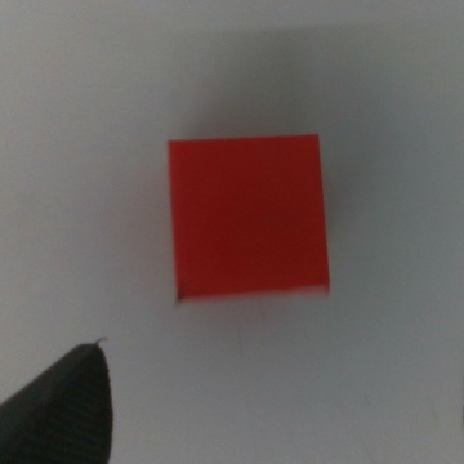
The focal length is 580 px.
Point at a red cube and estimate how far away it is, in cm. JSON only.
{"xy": [246, 181], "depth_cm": 18.5}
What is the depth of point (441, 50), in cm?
24.9
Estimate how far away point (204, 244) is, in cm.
18.4
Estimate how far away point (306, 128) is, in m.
0.239
